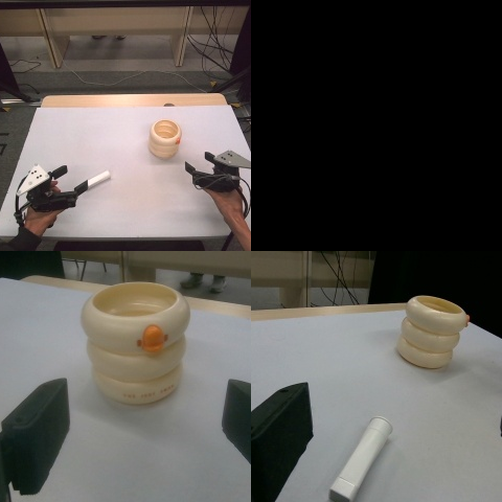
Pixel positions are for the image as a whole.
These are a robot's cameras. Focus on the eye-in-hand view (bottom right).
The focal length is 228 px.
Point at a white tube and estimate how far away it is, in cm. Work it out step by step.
Pixel: (363, 458)
Edge pixels: (352, 455), (370, 466)
Span in pixels = √((370 - 352)² + (466 - 455)²) = 21 px
Real span ≈ 1.9 cm
Depth = focal length · real span / span in pixels = 228 · 1.9 / 21 = 20.6 cm
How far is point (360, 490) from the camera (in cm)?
20.2
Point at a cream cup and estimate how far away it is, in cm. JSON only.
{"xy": [431, 330], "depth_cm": 35.6}
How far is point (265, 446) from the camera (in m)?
0.061
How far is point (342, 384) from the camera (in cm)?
31.6
